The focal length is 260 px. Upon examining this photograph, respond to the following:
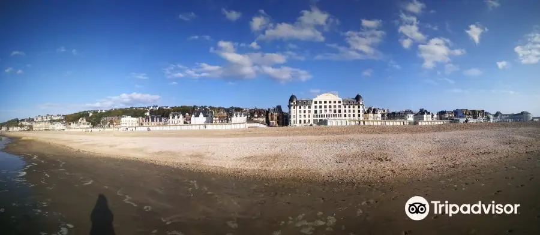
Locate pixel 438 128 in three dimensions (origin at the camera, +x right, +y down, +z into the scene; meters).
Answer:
(22.55, 1.48, 34.69)

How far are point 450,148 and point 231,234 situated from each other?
1635 centimetres

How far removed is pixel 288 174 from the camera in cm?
1265

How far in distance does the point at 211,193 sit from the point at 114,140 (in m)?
33.3

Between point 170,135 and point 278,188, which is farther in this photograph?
point 170,135

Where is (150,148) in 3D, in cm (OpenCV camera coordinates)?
(-1129, 293, 2462)

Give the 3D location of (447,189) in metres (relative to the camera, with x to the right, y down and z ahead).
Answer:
(6.10, 2.47, 8.95)

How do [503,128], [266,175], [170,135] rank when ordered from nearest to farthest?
[266,175] < [503,128] < [170,135]

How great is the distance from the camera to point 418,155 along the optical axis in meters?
15.1

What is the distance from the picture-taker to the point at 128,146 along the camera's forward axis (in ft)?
90.9

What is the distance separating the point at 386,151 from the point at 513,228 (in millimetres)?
10754

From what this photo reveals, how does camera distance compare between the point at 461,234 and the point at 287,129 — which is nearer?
the point at 461,234

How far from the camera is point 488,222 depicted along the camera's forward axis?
6.19 meters

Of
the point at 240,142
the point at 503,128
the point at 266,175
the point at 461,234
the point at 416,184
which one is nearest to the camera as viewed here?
the point at 461,234

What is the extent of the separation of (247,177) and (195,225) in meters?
5.48

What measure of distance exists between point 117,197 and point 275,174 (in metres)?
6.73

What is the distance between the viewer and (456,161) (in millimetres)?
13422

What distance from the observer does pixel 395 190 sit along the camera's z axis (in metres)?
9.15

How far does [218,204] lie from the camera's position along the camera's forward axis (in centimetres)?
869

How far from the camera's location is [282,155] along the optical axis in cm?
1692

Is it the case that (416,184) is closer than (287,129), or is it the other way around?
(416,184)

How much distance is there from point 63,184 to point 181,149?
34.4 feet

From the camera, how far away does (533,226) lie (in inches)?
230
